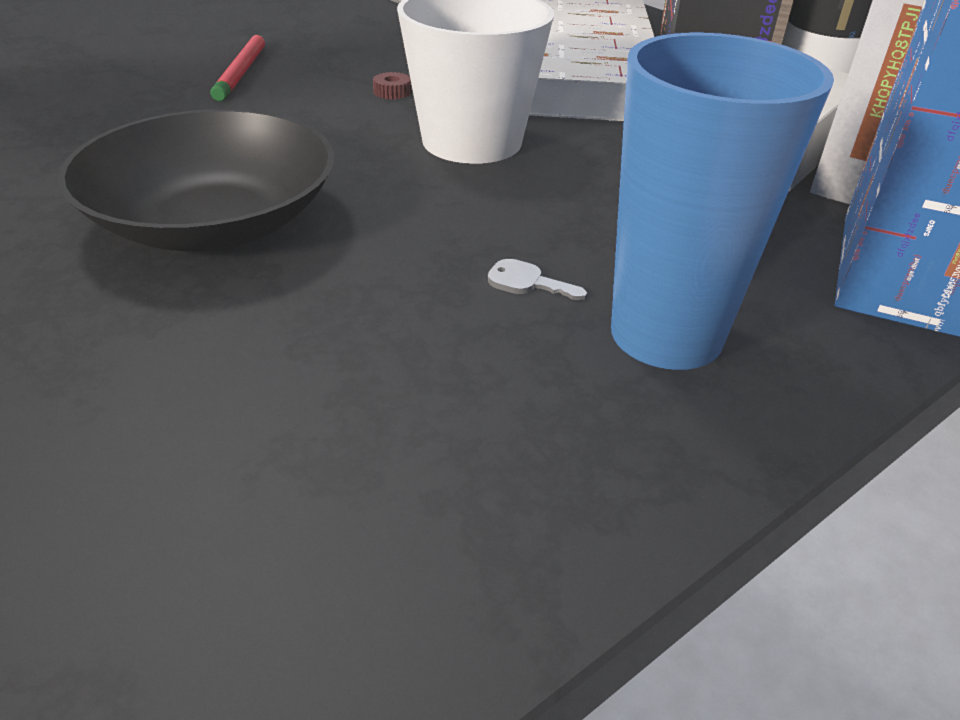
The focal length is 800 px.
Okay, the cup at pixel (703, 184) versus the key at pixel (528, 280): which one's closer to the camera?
The cup.
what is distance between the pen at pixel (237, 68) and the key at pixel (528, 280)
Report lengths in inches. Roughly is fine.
~12 inches.
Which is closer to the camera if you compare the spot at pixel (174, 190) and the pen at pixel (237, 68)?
The spot at pixel (174, 190).
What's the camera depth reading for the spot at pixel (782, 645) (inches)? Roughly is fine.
~45 inches.
